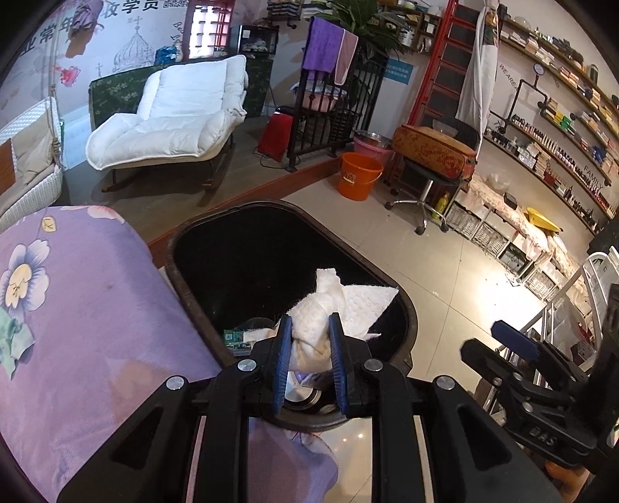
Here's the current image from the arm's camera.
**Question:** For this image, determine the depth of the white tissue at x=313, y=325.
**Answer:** 4.7 in

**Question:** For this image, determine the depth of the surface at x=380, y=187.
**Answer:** 71.0 in

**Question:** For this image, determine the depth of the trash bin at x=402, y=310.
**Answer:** 10.0 in

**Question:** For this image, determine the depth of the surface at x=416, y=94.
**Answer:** 58.4 in

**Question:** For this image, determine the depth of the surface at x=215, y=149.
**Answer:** 34.9 in

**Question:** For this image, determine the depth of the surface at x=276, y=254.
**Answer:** 15.8 in

